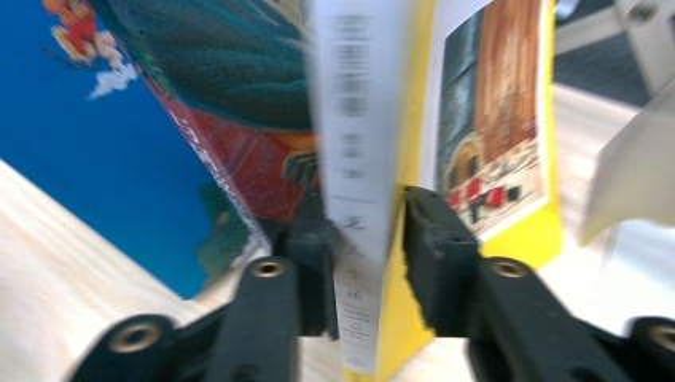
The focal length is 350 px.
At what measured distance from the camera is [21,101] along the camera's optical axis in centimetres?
11.5

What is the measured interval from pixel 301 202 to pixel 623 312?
0.665 feet

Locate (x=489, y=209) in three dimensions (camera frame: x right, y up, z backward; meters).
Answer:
(0.079, -0.010, -0.179)

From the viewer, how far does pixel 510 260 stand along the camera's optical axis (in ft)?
0.237

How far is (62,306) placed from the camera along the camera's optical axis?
20.8cm

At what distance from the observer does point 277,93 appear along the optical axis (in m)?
0.089

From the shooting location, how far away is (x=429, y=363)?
0.598 feet

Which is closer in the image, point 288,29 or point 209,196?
point 288,29

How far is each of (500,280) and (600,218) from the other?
0.161 metres

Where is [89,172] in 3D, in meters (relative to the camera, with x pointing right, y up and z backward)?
(-0.098, 0.007, -0.137)

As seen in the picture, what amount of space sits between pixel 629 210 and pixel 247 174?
0.570 ft

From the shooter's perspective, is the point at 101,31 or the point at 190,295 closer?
the point at 101,31

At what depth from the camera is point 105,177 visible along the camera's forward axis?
14.1 cm

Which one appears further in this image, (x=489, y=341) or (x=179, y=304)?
(x=179, y=304)

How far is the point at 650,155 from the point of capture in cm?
16.5

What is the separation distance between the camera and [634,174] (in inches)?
6.77

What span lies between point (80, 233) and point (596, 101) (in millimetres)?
395
